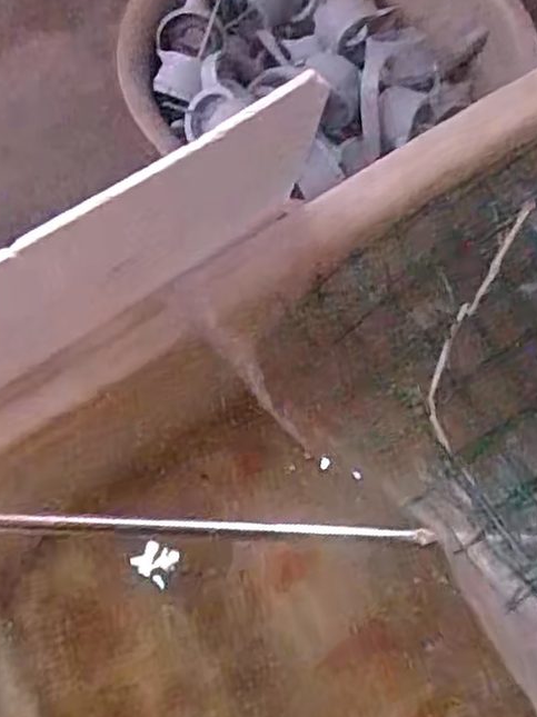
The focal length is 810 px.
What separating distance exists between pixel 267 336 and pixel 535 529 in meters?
0.314

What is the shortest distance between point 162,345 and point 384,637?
377 millimetres

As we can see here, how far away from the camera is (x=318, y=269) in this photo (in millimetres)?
842

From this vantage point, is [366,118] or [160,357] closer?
[160,357]

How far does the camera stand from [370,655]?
0.860 metres

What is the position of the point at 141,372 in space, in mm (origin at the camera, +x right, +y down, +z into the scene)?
(-121, 12, 792)

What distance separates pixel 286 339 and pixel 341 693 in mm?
363

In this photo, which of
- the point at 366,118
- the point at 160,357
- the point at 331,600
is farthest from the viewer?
the point at 366,118

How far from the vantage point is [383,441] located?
2.598ft

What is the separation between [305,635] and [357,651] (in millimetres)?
56

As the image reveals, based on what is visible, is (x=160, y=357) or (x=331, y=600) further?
(x=331, y=600)

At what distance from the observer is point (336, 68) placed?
102.4 cm

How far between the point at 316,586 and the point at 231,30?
0.764 meters

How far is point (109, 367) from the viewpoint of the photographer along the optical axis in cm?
80.3

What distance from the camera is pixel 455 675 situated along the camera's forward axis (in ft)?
2.763

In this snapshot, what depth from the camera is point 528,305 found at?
2.797 feet

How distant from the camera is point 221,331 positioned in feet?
2.684

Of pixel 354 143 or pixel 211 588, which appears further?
pixel 354 143

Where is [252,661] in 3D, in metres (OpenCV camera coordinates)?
(-0.015, 0.308, 0.867)

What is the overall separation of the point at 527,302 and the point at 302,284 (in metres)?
0.243

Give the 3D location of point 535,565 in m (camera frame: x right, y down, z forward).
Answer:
(0.240, 0.184, 0.735)

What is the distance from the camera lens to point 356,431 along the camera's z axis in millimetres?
798

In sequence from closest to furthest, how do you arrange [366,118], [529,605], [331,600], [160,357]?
[529,605], [160,357], [331,600], [366,118]
